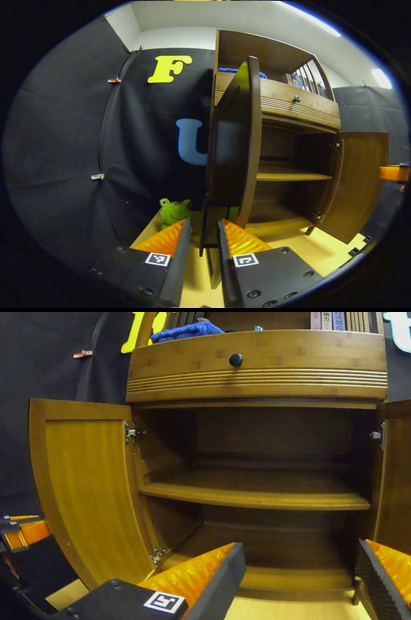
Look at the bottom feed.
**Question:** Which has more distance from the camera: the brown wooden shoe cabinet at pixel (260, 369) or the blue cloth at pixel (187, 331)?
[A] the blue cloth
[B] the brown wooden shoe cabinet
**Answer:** [A]

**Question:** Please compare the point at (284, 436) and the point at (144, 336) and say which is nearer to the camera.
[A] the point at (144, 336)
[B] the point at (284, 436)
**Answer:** [A]

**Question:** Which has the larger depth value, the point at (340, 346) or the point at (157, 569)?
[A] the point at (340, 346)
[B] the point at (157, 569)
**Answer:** [B]

